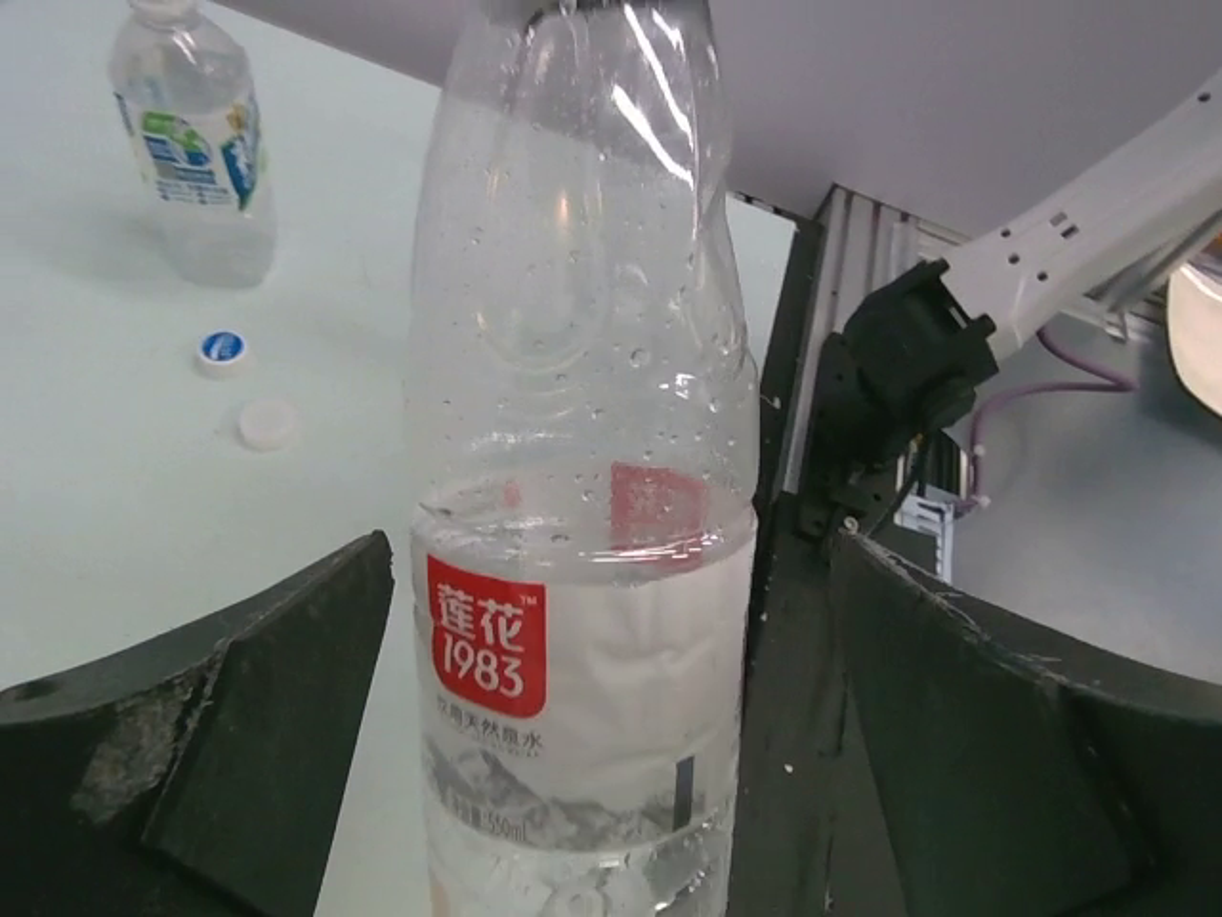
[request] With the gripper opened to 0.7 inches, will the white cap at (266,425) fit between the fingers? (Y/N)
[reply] N.
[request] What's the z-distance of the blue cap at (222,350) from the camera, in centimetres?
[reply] Somewhere near 47.7 centimetres.
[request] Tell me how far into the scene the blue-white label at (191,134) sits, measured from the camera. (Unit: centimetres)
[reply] Looks like 42.2 centimetres.
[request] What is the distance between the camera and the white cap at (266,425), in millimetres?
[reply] I'd say 467 millimetres.
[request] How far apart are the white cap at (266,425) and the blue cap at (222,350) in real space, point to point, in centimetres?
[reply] Best guess: 6.0 centimetres.
